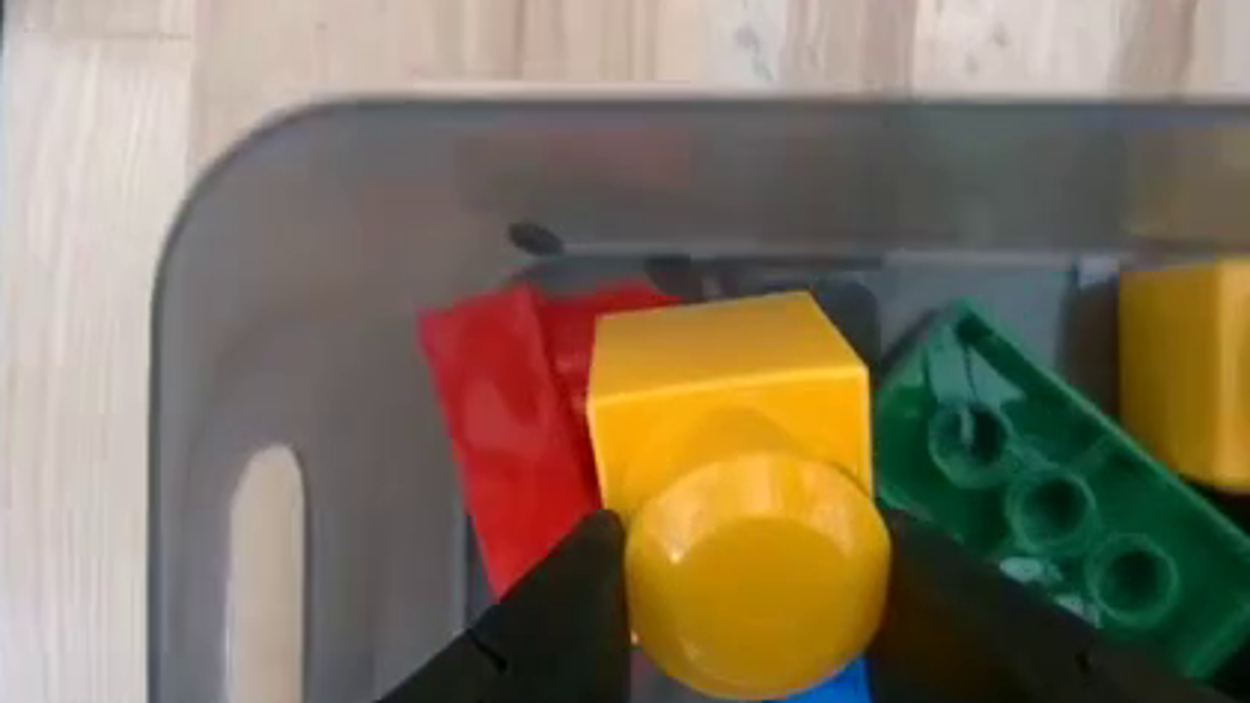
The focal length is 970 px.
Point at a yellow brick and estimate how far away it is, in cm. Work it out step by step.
Position in the image: (727, 394)
Opposite edges: (586, 411), (868, 390)
Size in the image = sqrt((868 - 586)^2 + (411 - 390)^2) = 283 px
True size ≈ 3.1 cm
Depth = focal length * true size / size in the image = 970 * 3.1 / 283 = 10.6 cm
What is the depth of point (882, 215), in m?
0.15
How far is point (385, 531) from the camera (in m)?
0.16
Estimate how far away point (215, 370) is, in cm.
11.3
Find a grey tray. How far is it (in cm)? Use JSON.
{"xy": [334, 230], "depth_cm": 11.7}
